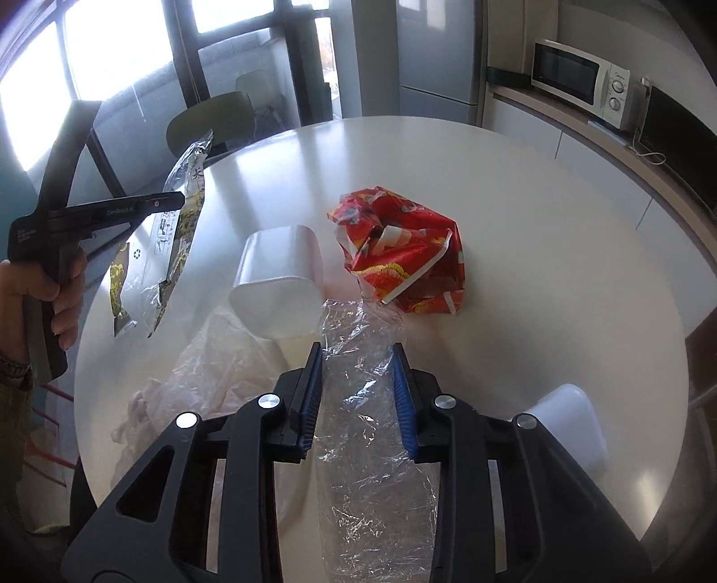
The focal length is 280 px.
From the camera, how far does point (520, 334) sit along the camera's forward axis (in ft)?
0.58

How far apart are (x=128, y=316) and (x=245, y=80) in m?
2.31

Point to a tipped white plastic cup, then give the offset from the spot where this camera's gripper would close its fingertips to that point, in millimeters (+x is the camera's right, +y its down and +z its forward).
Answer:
[280, 287], offset (-46, -35, 27)

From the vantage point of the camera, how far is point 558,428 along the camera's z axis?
0.09 metres

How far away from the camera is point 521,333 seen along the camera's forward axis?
0.18m

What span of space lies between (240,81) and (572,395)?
2476 millimetres

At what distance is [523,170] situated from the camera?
13.10 inches

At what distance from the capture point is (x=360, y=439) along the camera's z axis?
103 mm

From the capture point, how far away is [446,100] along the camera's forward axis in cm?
97.8

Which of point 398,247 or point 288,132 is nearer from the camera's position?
point 398,247

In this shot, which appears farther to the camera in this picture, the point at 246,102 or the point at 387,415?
the point at 246,102

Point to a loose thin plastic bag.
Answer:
(201, 381)

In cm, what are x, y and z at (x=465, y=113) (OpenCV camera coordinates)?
(45.6, -72.6, 94.1)

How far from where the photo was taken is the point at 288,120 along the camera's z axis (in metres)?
2.07

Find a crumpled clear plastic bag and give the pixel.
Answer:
(363, 390)

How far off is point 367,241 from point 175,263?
157 mm

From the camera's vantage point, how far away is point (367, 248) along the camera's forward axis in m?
0.15

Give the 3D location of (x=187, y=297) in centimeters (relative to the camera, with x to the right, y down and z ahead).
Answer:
(-16.3, 1.2, 22.9)

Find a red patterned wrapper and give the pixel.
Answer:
(403,250)

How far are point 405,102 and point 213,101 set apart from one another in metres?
0.98
